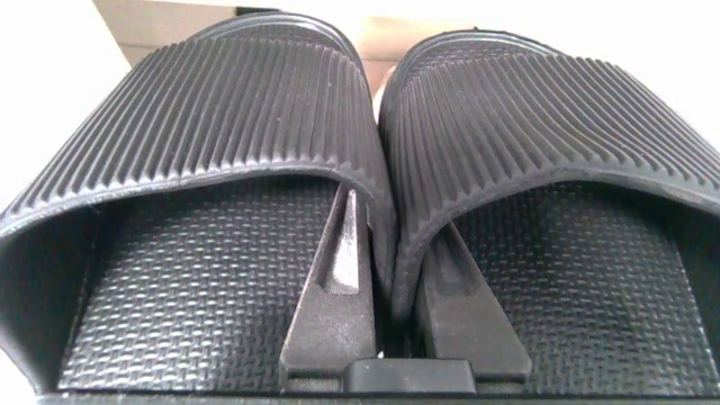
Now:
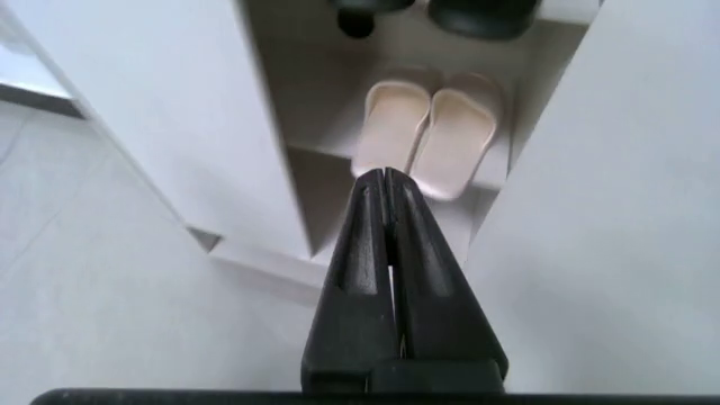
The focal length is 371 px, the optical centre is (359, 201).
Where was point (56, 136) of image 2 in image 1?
out of view
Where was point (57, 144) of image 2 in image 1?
out of view
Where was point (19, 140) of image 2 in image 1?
out of view
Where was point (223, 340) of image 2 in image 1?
out of view
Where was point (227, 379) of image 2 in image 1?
out of view
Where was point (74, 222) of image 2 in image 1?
out of view
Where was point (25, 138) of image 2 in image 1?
out of view
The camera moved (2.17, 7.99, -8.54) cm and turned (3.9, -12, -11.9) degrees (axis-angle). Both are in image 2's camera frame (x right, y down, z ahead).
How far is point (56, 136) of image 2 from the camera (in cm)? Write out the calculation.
Same point in image 1: out of view, so can't triangulate
Estimated depth ≈ 111.1 cm
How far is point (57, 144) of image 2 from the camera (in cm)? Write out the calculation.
Same point in image 1: out of view, so can't triangulate
Estimated depth ≈ 109.5 cm
